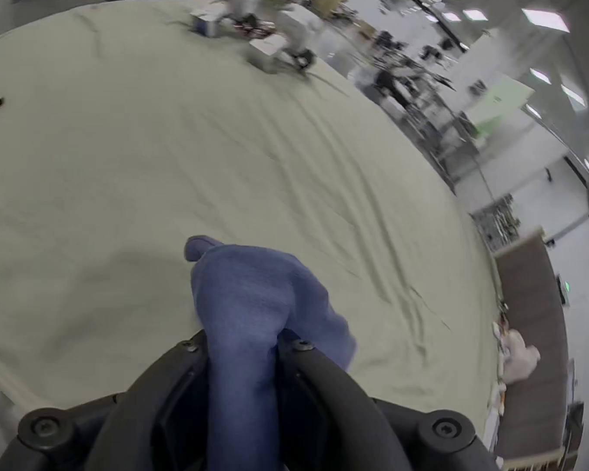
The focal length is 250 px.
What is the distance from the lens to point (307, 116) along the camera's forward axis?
19.68 inches

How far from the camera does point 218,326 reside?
94 mm

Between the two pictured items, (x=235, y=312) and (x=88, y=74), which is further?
(x=88, y=74)

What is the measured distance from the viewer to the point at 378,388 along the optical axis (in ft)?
0.977

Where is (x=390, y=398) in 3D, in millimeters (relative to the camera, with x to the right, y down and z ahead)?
(152, 239, 303)

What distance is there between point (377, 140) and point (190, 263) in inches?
25.95

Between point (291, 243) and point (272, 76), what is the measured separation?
0.442 m

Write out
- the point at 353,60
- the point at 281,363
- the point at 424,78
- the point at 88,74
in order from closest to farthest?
the point at 281,363
the point at 88,74
the point at 424,78
the point at 353,60

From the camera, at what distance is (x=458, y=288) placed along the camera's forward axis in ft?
2.058

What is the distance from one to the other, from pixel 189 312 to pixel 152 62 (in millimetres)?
423

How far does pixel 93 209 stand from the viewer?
0.180 meters

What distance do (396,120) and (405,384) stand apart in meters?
3.506

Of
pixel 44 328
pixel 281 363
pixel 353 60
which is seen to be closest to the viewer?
pixel 281 363

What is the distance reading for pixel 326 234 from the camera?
1.172 ft

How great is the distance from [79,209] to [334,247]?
32.0cm

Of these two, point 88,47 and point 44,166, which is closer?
point 44,166

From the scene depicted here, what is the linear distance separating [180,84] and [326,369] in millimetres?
430

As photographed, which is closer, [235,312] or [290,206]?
[235,312]

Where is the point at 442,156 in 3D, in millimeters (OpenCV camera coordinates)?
(2561, -1277, 3617)

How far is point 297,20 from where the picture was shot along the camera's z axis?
0.442 m

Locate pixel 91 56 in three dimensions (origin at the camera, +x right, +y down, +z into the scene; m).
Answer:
(-0.330, -0.310, 0.240)

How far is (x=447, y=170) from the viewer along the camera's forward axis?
3573 mm

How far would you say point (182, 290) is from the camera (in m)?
0.206
